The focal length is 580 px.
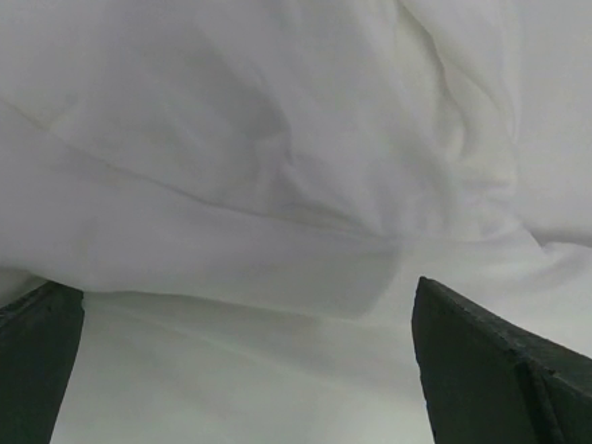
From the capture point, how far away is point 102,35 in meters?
0.138

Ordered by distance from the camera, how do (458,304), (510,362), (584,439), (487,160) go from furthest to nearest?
(487,160)
(458,304)
(510,362)
(584,439)

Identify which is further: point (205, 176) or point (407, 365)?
point (407, 365)

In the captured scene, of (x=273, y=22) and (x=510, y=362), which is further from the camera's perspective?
(x=273, y=22)

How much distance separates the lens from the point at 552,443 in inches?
3.34

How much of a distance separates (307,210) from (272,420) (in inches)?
2.60

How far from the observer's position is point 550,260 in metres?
0.203

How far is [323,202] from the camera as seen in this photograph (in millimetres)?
161

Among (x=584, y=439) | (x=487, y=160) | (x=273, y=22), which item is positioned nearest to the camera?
(x=584, y=439)

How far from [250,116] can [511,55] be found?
0.279 feet

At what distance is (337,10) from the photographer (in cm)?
15.6

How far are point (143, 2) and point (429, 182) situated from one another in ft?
0.307

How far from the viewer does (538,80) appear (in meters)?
0.188

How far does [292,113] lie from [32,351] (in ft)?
0.284

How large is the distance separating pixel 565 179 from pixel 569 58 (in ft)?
0.128

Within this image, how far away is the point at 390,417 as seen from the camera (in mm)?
192

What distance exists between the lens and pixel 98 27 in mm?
138

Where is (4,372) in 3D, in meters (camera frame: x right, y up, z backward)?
(-0.052, -0.027, -0.099)

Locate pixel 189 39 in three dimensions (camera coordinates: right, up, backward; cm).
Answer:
(-2.7, 4.5, -14.3)

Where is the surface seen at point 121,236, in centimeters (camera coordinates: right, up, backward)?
(-4.5, -0.4, -14.6)

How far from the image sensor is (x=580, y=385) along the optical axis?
3.39 inches

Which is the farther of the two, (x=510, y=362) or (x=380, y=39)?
(x=380, y=39)

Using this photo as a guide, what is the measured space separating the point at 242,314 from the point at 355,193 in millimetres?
47
